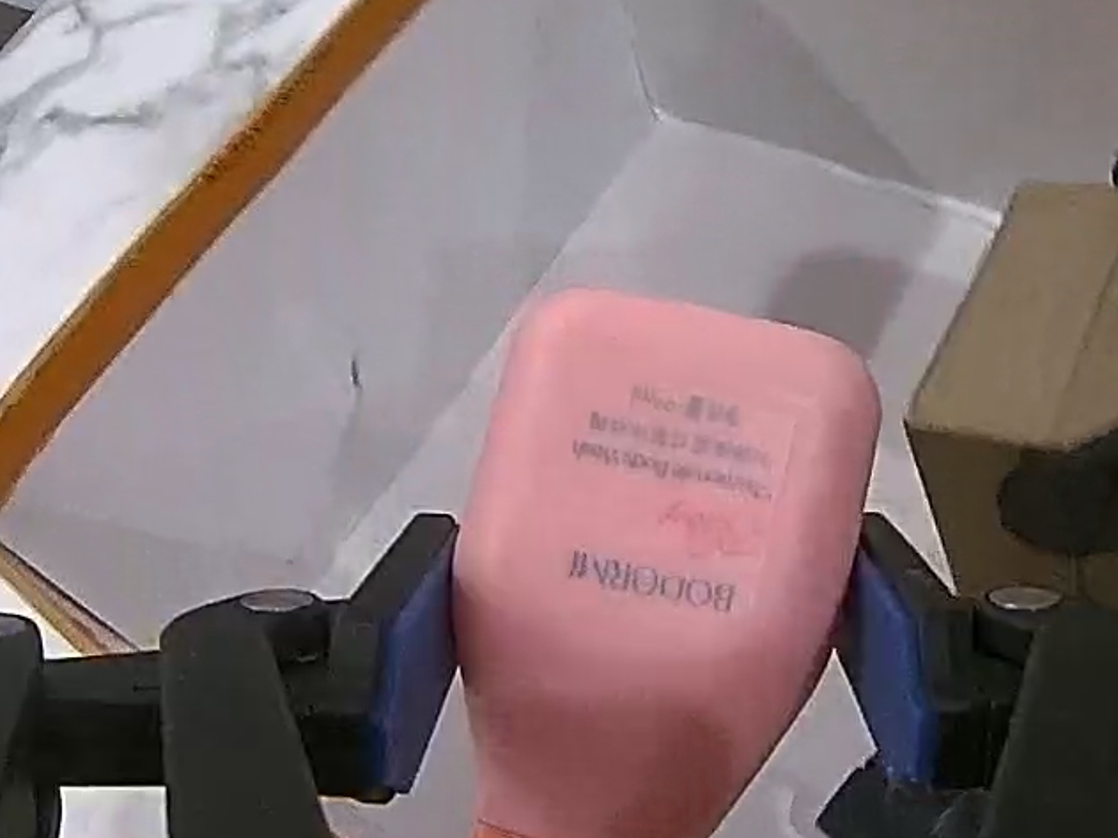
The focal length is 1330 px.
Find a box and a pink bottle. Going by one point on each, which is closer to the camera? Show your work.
Box: at (1102, 300), depth ≈ 19.5 cm
Pink bottle: at (659, 523), depth ≈ 13.1 cm
Depths: 13.1 < 19.5
Closer to the camera: pink bottle
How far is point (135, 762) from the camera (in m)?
0.09
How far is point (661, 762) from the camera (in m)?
0.13
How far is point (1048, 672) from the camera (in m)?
0.09
